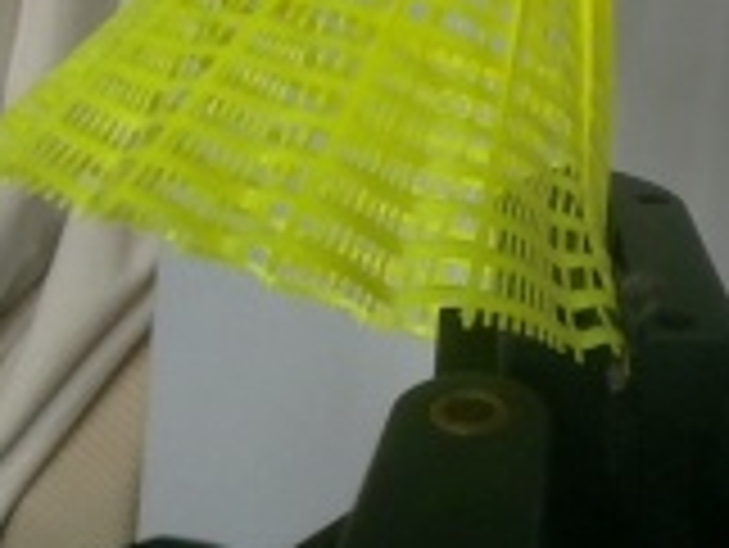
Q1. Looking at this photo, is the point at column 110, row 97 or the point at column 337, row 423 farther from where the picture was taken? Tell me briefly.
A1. The point at column 337, row 423 is farther.

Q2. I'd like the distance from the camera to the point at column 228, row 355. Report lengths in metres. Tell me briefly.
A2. 0.208 m, roughly.

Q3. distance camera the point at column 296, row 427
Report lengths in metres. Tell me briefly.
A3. It's about 0.205 m away.

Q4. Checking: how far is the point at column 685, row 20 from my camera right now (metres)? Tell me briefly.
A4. Roughly 0.182 m from the viewpoint.

